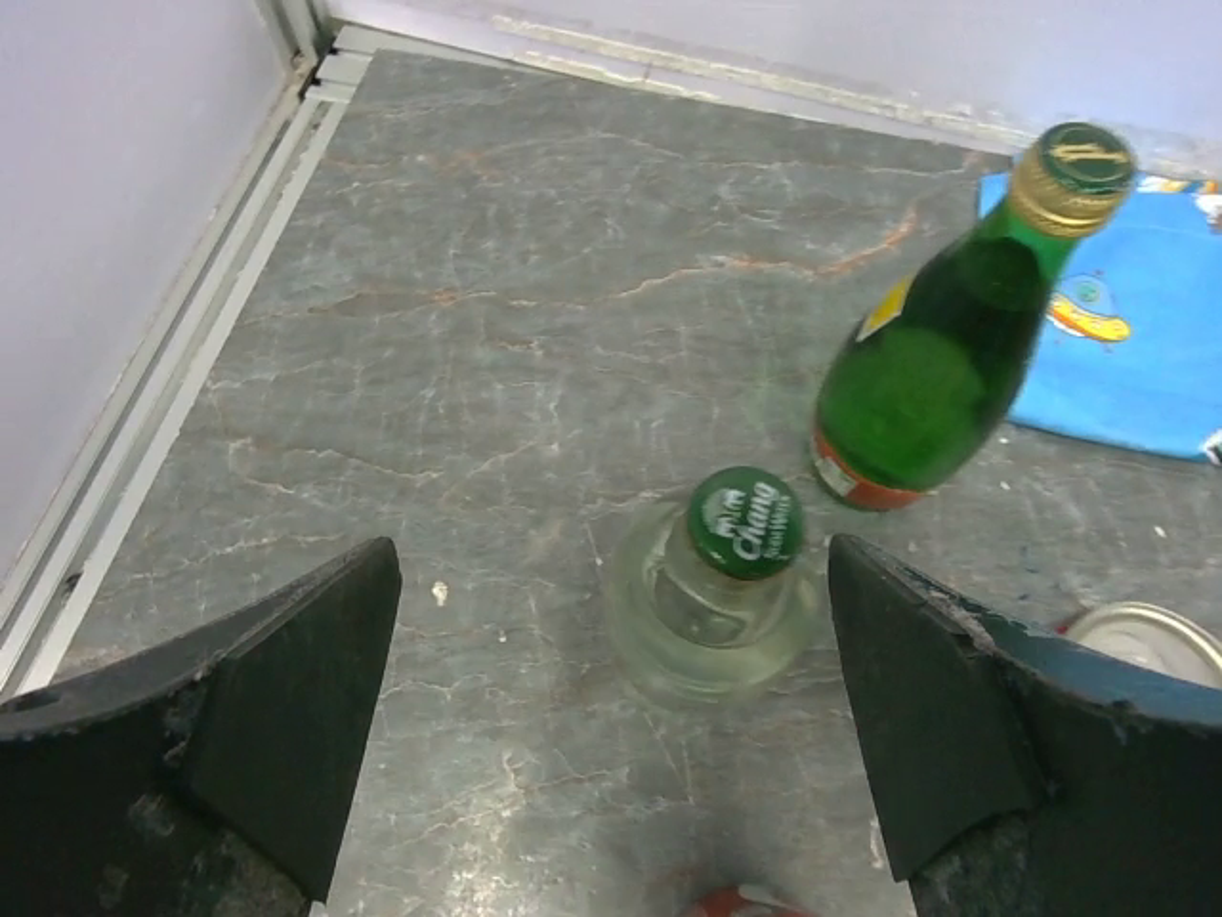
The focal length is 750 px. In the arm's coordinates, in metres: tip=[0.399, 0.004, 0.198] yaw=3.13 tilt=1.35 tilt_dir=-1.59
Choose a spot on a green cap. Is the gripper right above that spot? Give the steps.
Green cap: pixel (741, 526)
Going straight down, the gripper lands at: (608, 698)
Error right in the picture ~ 0.029 m
Error up in the picture ~ 0.010 m
Picture right, in the arm's axes = (cos(yaw), sin(yaw)) = (cos(3.13), sin(3.13)) = (-1.000, 0.012)
Picture up, in the arm's axes = (-sin(yaw), cos(yaw)) = (-0.012, -1.000)
Move = error right * picture right + error up * picture up = 0.029 * (-1.000, 0.012) + 0.010 * (-0.012, -1.000) = (-0.029, -0.010) m
Target = tip + move = (0.399, 0.004) + (-0.029, -0.010) = (0.370, -0.006) m
Length of the move = sqrt((-0.029)**2 + (-0.010)**2) = 0.031 m
Lined up (within 0.02 m)? 0.031 >= 0.02, so no
